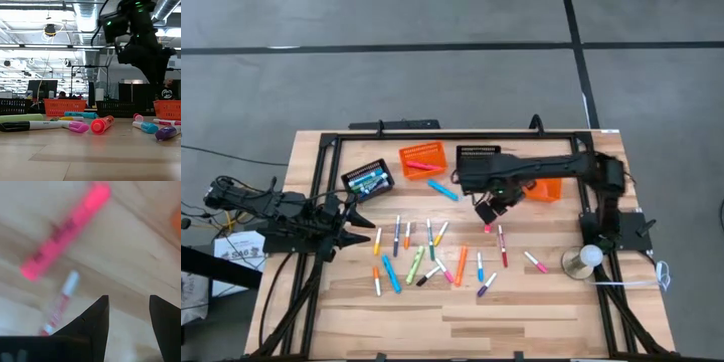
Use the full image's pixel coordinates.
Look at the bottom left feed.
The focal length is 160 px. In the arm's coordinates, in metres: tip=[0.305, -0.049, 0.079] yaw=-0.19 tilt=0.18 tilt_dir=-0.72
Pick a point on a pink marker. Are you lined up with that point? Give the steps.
Pink marker: pixel (65, 228)
Where the gripper would land: (110, 254)
Gap right in the image ~ -0.045 m
Gap up in the image ~ 0.034 m
Image right, in the arm's axes = (cos(yaw), sin(yaw)) = (cos(-0.19), sin(-0.19)) = (0.982, -0.189)
Image up, in the arm's axes = (-sin(yaw), cos(yaw)) = (0.189, 0.982)
Move = gap right * image right + gap up * image up = -0.045 * (0.982, -0.189) + 0.034 * (0.189, 0.982) = (-0.038, 0.042) m
New position = tip + move = (0.305, -0.049) + (-0.038, 0.042) = (0.267, -0.007) m
Length of the move = sqrt((-0.038)**2 + 0.042**2) = 0.057 m
Lined up (within 0.02 m)? 0.057 >= 0.02, so no
